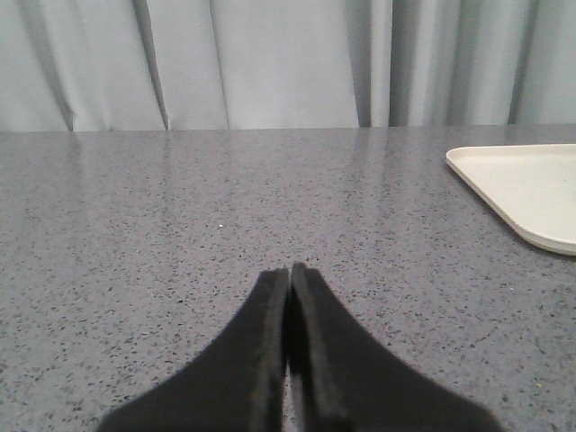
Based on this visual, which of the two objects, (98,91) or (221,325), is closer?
(221,325)

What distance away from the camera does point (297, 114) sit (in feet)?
2.067

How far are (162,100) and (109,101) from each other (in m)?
0.072

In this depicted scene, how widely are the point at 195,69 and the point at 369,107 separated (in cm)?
25.1

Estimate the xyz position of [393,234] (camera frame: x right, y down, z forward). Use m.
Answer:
(0.078, 0.029, 0.328)

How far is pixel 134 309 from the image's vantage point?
25.1 centimetres

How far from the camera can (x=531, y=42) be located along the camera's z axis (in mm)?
626

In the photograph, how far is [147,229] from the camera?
34.4cm

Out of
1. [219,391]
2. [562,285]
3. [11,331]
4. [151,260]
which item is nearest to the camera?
[219,391]

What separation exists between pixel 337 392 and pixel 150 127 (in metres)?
0.616

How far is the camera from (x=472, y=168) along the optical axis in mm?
455

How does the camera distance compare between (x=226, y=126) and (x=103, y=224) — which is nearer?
(x=103, y=224)

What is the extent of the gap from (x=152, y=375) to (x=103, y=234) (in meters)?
0.162

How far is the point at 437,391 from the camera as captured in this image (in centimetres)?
6.4

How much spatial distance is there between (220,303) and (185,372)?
0.621 ft

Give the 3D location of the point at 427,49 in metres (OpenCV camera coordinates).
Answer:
(0.189, -0.199, 0.606)

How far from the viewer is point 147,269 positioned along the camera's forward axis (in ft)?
0.952

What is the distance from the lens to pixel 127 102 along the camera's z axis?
614 millimetres

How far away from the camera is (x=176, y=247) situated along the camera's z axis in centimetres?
31.6

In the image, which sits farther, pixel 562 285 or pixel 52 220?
pixel 52 220

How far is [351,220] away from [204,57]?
13.95 inches

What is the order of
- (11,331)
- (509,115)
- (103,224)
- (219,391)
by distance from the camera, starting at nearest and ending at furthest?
(219,391)
(11,331)
(103,224)
(509,115)

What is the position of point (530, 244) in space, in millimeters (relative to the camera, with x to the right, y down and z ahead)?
(169, 34, 311)
